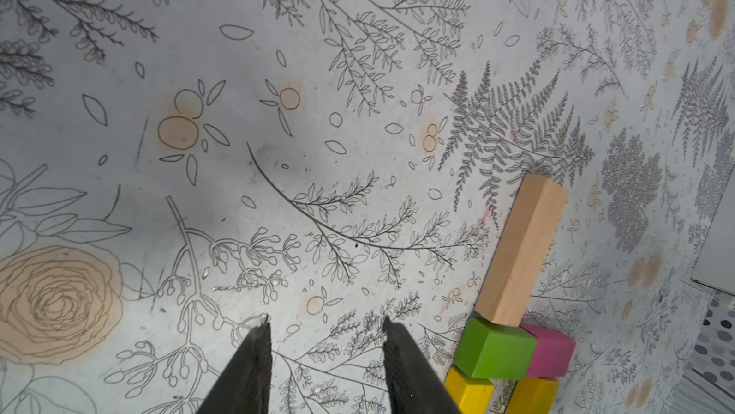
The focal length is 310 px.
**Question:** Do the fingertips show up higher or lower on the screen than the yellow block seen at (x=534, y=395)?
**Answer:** higher

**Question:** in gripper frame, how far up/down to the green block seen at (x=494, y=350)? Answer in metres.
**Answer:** down 0.096 m

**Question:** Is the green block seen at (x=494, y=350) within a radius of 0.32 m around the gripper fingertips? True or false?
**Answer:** true

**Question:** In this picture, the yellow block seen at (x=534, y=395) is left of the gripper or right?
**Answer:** right

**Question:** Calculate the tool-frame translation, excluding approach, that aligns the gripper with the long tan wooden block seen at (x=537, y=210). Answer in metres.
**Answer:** right 0.129 m and down 0.021 m

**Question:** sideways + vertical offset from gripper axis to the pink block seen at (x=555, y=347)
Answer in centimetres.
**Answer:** right 17.3 cm and down 13.1 cm

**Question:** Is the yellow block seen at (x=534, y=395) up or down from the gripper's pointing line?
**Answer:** down

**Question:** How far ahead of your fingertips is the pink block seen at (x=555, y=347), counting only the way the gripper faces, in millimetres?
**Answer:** 85 mm

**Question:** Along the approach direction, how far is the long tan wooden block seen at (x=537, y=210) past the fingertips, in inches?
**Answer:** 3.6 in

